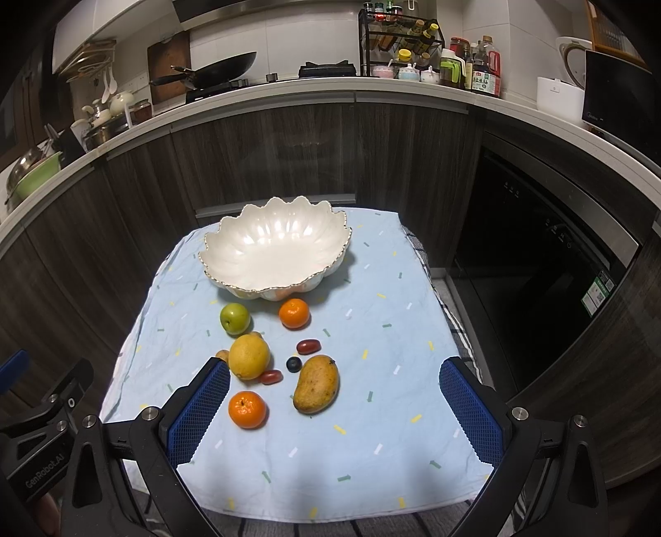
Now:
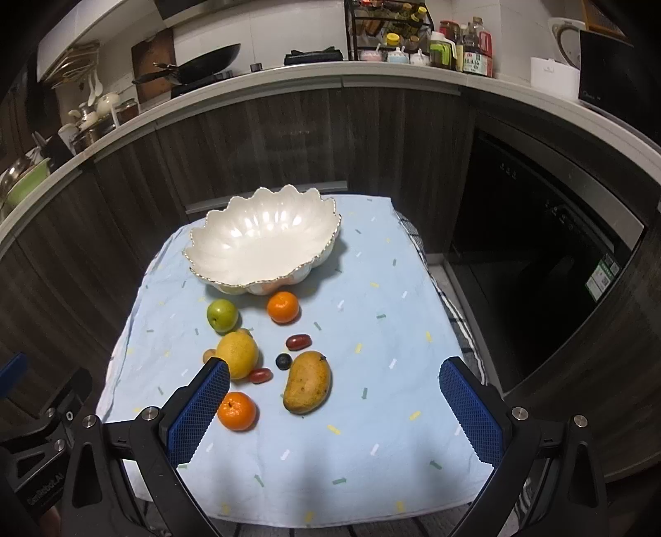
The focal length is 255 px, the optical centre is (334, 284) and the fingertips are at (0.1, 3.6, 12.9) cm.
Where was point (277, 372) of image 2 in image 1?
[287, 374]
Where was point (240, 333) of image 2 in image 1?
[253, 336]
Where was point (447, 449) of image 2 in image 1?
[446, 450]
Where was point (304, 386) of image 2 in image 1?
[314, 387]
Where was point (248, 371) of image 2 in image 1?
[260, 372]
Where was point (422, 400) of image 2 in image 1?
[423, 403]
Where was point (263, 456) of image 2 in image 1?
[271, 453]
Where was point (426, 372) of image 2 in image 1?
[427, 378]
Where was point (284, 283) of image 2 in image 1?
[297, 290]
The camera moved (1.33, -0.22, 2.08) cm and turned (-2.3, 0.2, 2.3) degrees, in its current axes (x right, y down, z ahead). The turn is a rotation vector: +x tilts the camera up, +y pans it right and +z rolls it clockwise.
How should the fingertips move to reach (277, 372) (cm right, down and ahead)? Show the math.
Same point in image 1: (287, 374)
Lens distortion: too large to triangulate
Depth by eye ~ 30.4 cm
Right of the camera ~ -7.2 cm
Down from the camera ~ 11.2 cm
From the fingertips = (right, down, depth) - fingertips = (-7.2, 11.2, 30.4) - (0.1, 3.6, 12.9) = (-7.3, 7.6, 17.5) cm
Between the fingers? no
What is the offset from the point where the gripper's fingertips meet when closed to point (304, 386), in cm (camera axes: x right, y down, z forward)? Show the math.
Same point in image 1: (314, 387)
Lens distortion: too large to triangulate
Depth by eye ~ 25.9 cm
Right of the camera ~ -3.2 cm
Down from the camera ~ 11.0 cm
From the fingertips = (right, down, depth) - fingertips = (-3.2, 11.0, 25.9) - (0.1, 3.6, 12.9) = (-3.3, 7.4, 13.0) cm
Between the fingers? no
